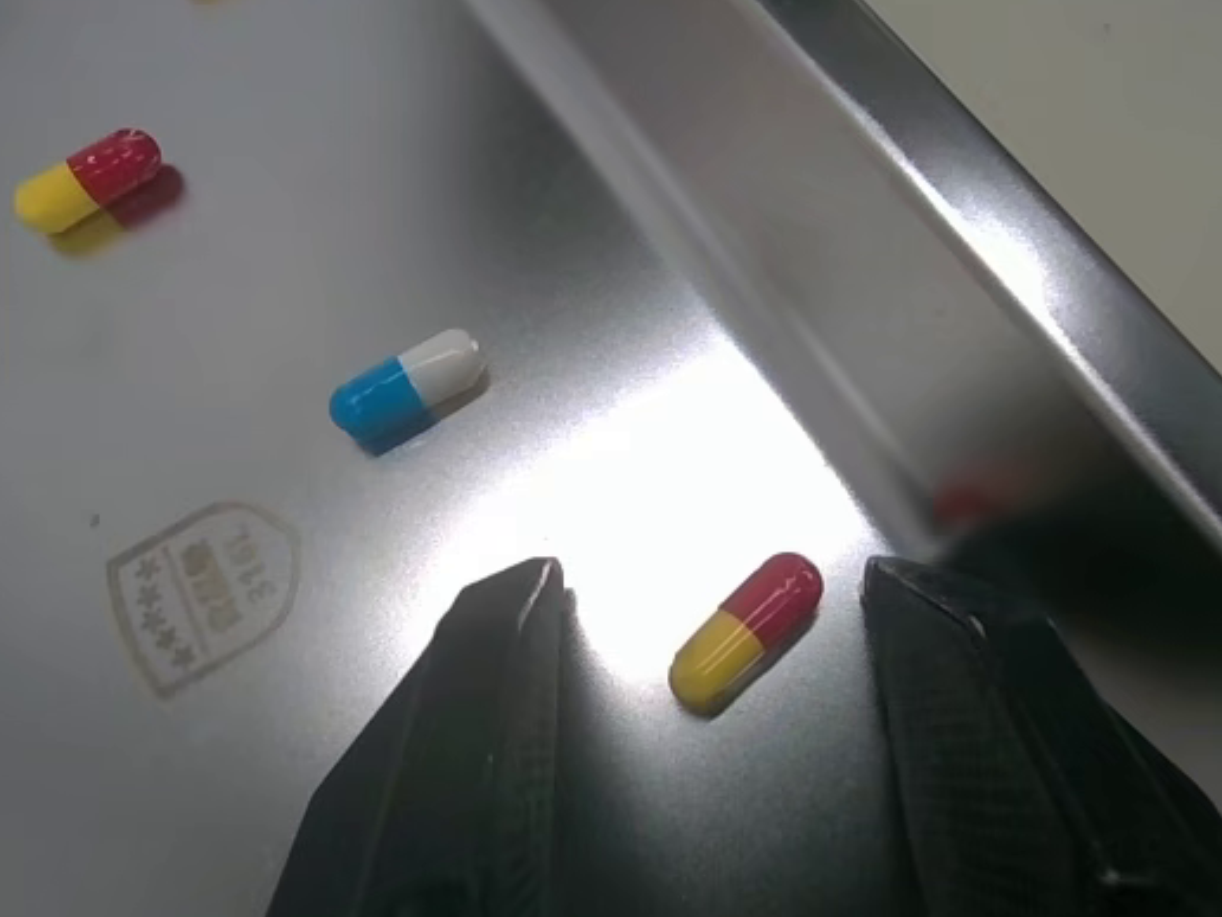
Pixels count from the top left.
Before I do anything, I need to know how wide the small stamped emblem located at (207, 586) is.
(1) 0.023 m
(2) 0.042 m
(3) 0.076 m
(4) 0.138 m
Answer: 1
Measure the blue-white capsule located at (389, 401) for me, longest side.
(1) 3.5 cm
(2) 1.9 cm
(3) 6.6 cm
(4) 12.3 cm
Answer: 2
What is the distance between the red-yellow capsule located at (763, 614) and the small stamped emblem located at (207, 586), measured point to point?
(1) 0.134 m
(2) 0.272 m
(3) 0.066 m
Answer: 3
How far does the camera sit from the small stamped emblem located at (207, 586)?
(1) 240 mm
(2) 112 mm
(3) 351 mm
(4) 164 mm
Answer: 2
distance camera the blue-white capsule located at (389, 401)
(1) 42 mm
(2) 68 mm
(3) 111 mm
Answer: 3
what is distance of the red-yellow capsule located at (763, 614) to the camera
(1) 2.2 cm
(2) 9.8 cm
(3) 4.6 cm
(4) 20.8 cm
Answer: 2
